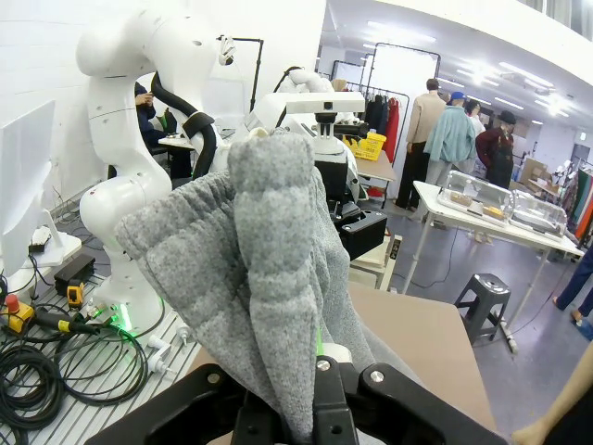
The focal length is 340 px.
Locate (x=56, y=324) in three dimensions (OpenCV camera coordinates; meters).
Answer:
(-0.591, 0.225, 0.650)

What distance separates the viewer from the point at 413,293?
2522mm

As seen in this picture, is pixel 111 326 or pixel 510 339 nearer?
pixel 111 326

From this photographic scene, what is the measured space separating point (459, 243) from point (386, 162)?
1.734 meters

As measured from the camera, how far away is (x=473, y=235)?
392.6cm

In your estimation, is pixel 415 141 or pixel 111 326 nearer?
pixel 111 326

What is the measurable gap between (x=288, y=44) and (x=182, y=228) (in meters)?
4.210

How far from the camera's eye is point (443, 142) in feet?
11.382

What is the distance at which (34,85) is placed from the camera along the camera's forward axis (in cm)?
198.0

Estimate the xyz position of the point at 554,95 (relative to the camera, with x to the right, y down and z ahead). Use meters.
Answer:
(4.853, -2.585, 4.563)

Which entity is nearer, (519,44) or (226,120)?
(226,120)

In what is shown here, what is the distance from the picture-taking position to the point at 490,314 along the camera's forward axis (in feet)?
6.934

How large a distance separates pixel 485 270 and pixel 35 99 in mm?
4601

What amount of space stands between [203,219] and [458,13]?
4379 millimetres

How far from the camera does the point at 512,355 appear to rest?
6.348ft

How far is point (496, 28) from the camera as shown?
2955 millimetres

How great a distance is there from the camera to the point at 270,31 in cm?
356.0

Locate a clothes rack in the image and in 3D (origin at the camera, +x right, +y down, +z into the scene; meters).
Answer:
(382, 111), at (1.063, -1.500, 3.891)
